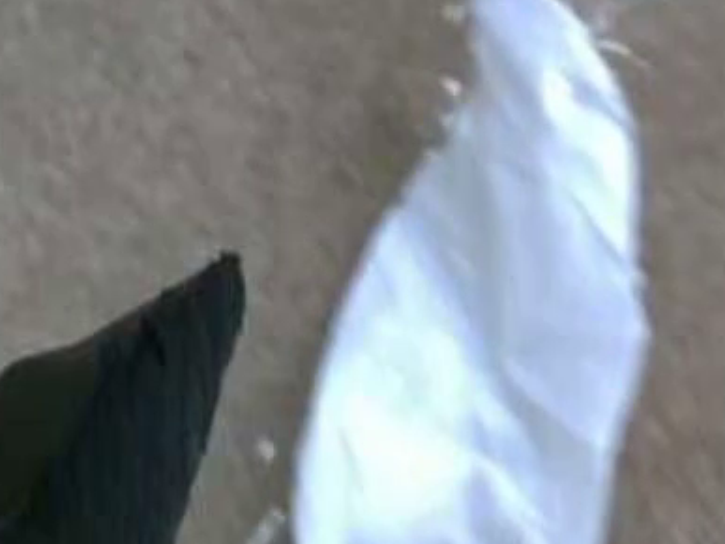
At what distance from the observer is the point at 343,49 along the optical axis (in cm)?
20.6

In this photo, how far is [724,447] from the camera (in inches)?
8.18

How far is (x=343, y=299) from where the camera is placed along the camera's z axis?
207 mm

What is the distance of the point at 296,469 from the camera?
0.211 meters

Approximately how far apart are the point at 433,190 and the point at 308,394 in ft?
0.150

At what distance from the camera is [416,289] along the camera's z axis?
193 millimetres

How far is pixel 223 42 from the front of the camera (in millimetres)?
207

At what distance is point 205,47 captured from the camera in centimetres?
20.7

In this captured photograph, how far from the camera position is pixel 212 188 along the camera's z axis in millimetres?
209

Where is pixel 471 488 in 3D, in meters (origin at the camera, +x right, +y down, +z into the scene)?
(0.023, 0.034, 0.189)

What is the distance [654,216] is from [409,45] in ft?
0.207

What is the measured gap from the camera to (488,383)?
190 millimetres

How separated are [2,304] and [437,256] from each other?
93 millimetres

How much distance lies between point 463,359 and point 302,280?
0.130 feet

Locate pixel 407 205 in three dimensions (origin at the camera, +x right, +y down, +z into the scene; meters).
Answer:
(0.010, -0.011, 0.193)

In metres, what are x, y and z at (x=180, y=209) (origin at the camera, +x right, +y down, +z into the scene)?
(-0.038, -0.010, 0.209)

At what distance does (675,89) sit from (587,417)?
0.202 ft

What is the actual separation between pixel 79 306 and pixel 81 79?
3.6 cm
